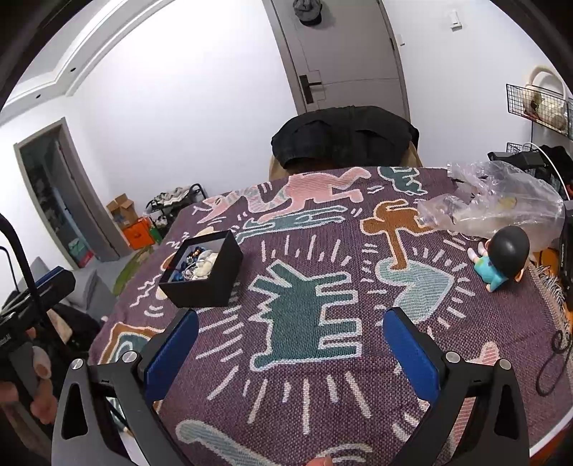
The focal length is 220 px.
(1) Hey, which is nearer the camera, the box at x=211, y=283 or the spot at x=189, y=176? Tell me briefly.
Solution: It's the box at x=211, y=283.
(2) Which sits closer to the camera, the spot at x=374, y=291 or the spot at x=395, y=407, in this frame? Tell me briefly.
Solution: The spot at x=395, y=407 is in front.
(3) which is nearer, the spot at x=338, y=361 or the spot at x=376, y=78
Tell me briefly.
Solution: The spot at x=338, y=361 is nearer the lens.
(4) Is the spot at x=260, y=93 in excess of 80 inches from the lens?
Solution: No
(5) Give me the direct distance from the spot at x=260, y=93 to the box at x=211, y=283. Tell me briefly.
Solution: 65.1 inches
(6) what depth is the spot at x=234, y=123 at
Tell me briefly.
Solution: That's 61.0 inches.
